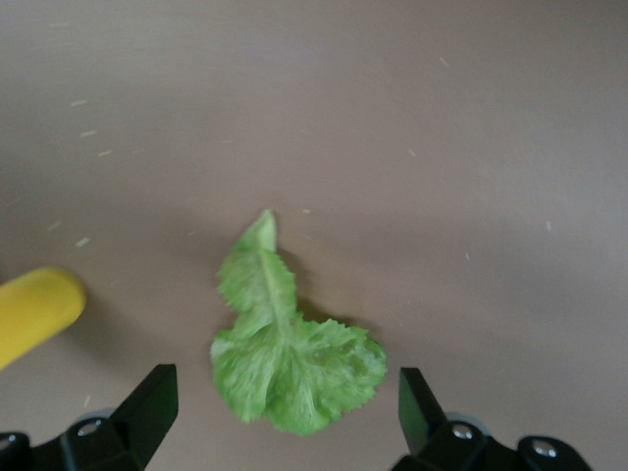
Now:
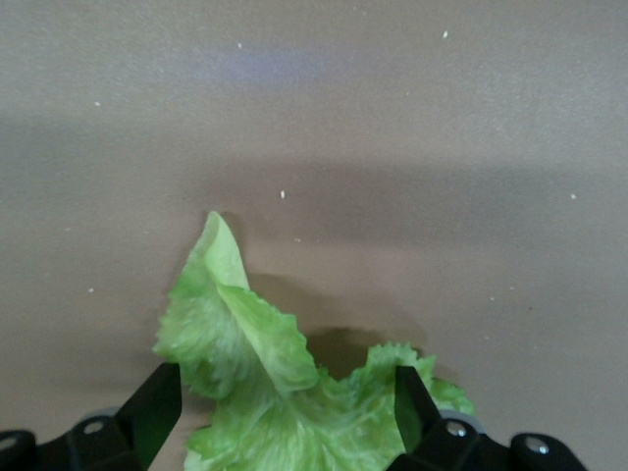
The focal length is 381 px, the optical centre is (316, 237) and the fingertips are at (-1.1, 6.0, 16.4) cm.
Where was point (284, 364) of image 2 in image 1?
[281, 299]
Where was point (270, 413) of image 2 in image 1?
[268, 327]
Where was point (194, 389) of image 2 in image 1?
[230, 303]
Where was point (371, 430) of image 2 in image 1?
[323, 356]
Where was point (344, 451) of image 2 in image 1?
[304, 361]
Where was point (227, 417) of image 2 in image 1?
[244, 322]
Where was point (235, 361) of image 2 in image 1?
[256, 292]
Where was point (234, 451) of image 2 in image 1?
[241, 345]
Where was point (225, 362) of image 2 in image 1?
[251, 291]
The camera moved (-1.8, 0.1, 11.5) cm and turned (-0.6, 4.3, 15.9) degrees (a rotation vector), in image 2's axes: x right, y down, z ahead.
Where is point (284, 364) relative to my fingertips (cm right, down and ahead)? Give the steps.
In image 1: (281, 299)
Lens distortion: small
Without the rotation = (281, 299) rotated by (0.6, -4.3, -15.9) degrees = (270, 307)
Shift in y = 307 - 364 = -57 px
Pixels from centre = 307 - 237 = 70 px
Depth = (focal length * move down - pixels from centre * move ahead) / shift = (381 * 0.1 - 70 * 11.5) / (-57) = (38.1 - 805) / (-57) = -766.9 / (-57) = 13.5 cm
Right of the camera = (x - centre x) * depth / focal length = (284 - 316) * 13.5 / 381 = -1.1 cm
Down from the camera = (y - centre y) * depth / focal length = (364 - 237) * 13.5 / 381 = 4.5 cm
Offset = (right, down, depth) - fingertips = (-1.1, 4.5, 13.5) - (-1.1, 6.0, 16.4) = (0.0, -1.5, -2.9) cm
Between the fingers? maybe
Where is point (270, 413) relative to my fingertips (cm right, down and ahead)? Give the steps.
In image 1: (268, 327)
Lens distortion: small
Without the rotation = (268, 327) rotated by (0.6, -4.3, -15.9) degrees = (265, 337)
Shift in y = 337 - 413 = -76 px
Pixels from centre = 337 - 237 = 100 px
Depth = (focal length * move down - pixels from centre * move ahead) / shift = (381 * 0.1 - 100 * 11.5) / (-76) = (38.1 - 1150) / (-76) = -1111.9 / (-76) = 14.6 cm
Right of the camera = (x - centre x) * depth / focal length = (270 - 316) * 14.6 / 381 = -1.8 cm
Down from the camera = (y - centre y) * depth / focal length = (413 - 237) * 14.6 / 381 = 6.7 cm
Offset = (right, down, depth) - fingertips = (-1.8, 6.7, 14.6) - (-1.1, 6.0, 16.4) = (-0.7, 0.7, -1.8) cm
Between the fingers? yes
